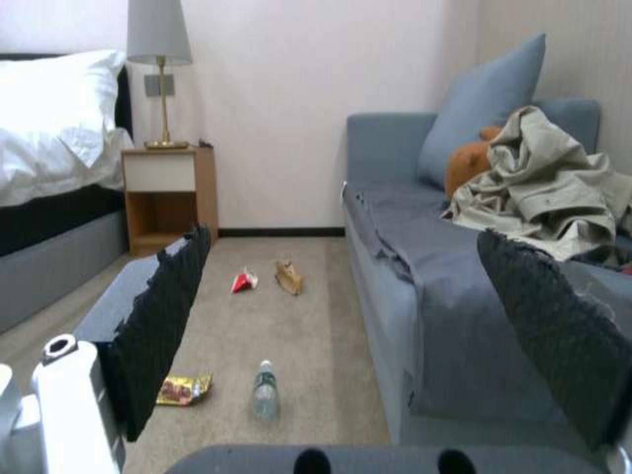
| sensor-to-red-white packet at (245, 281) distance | 1.42 meters |
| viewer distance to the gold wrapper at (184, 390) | 0.84 meters |
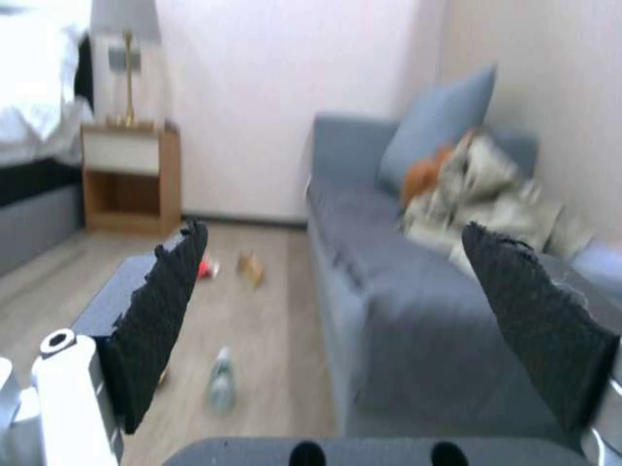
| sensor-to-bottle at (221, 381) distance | 0.78 meters |
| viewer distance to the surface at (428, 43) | 1.98 meters |
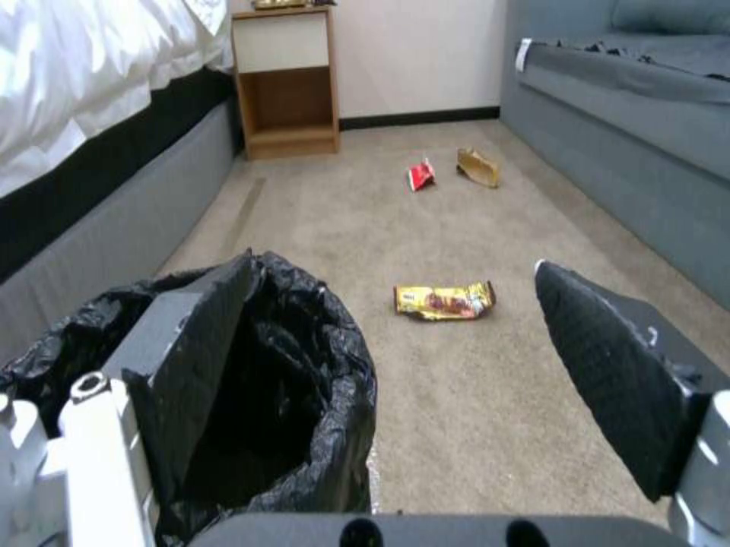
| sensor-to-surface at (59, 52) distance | 0.63 meters |
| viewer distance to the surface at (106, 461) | 0.07 meters |
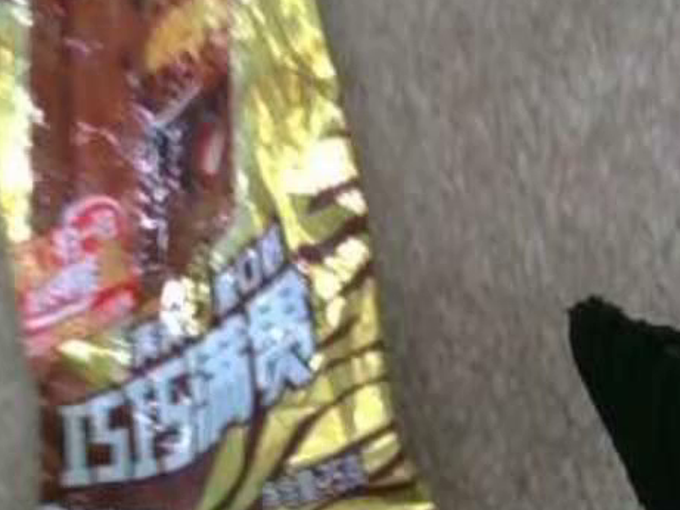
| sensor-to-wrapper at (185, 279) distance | 0.14 meters |
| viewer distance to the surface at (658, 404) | 0.11 meters |
